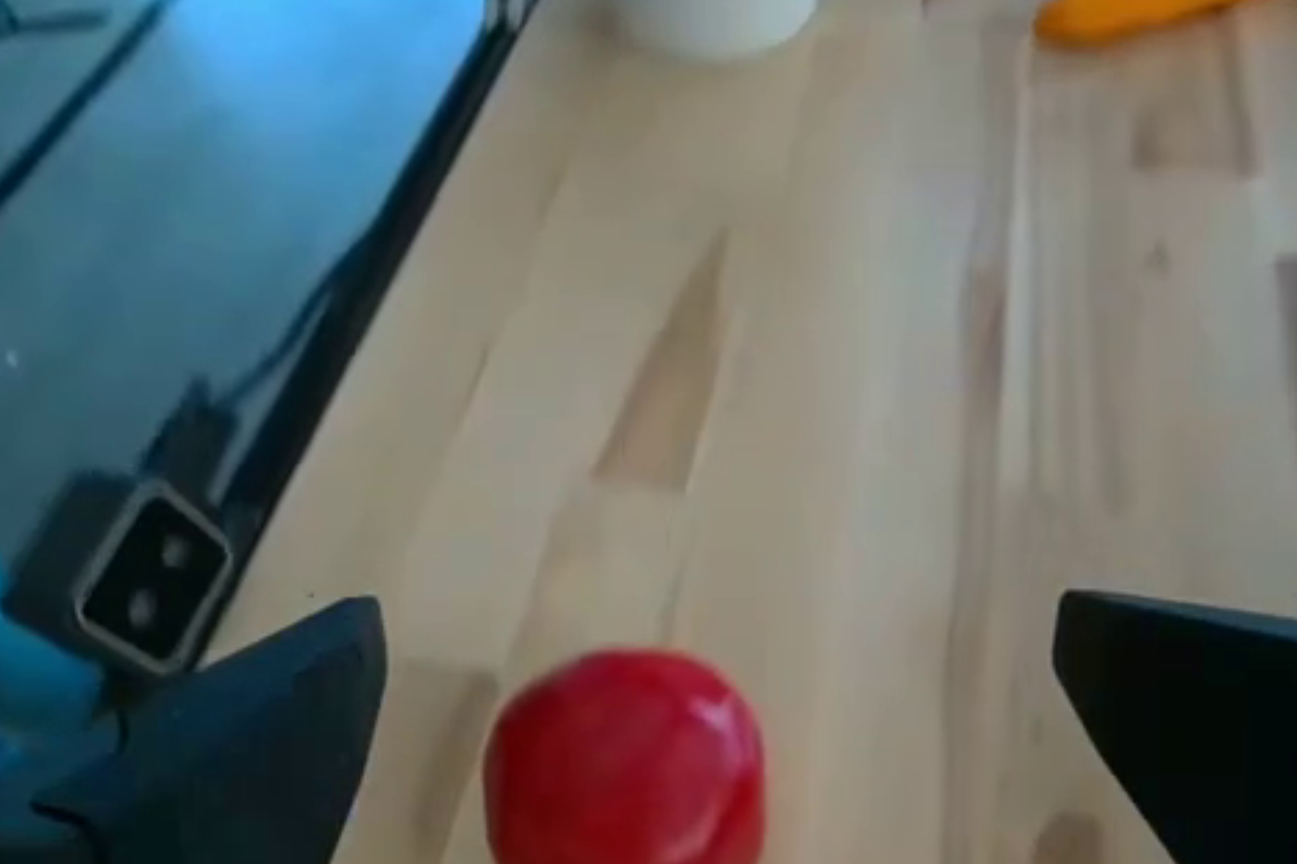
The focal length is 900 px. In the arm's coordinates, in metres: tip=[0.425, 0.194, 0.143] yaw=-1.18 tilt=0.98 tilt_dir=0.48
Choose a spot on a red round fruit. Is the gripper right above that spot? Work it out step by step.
Red round fruit: at (620, 762)
Where the gripper would land: (749, 836)
Error right in the picture ~ -0.026 m
Error up in the picture ~ 0.012 m
Picture right, in the arm's axes = (cos(yaw), sin(yaw)) = (cos(-1.18), sin(-1.18)) = (0.381, -0.925)
Picture up, in the arm's axes = (-sin(yaw), cos(yaw)) = (0.925, 0.381)
Move = error right * picture right + error up * picture up = -0.026 * (0.381, -0.925) + 0.012 * (0.925, 0.381) = (0.001, 0.029) m
Target = tip + move = (0.425, 0.194) + (0.001, 0.029) = (0.426, 0.223) m
Length of the move = sqrt(0.001**2 + 0.029**2) = 0.029 m
Lined up (within 0.02 m)? 0.029 >= 0.02, so no
